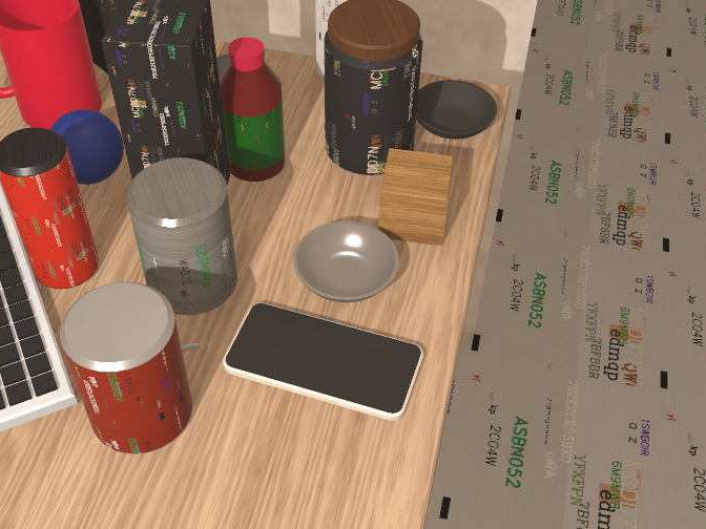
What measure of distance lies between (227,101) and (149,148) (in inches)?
3.32

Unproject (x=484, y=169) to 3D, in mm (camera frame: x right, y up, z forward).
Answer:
(124, 89, 862)

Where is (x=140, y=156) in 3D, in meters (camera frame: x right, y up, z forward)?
(-0.174, 0.088, 0.750)

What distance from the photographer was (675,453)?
163.0 cm

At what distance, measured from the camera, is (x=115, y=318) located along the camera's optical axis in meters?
0.599

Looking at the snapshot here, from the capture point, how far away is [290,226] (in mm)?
809

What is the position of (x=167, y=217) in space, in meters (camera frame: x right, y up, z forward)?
(-0.133, 0.034, 0.660)

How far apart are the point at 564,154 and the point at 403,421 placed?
158.9 cm

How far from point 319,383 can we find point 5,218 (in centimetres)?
31.9

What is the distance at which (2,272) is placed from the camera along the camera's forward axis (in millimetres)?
746

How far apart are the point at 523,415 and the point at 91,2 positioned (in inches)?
43.56

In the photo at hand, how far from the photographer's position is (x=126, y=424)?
2.043ft

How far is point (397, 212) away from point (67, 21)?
341mm

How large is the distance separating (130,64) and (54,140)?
80mm

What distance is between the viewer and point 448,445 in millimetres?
1633

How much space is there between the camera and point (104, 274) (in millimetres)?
769

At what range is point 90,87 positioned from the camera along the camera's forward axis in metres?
0.881

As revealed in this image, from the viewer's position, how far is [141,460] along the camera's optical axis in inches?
25.74
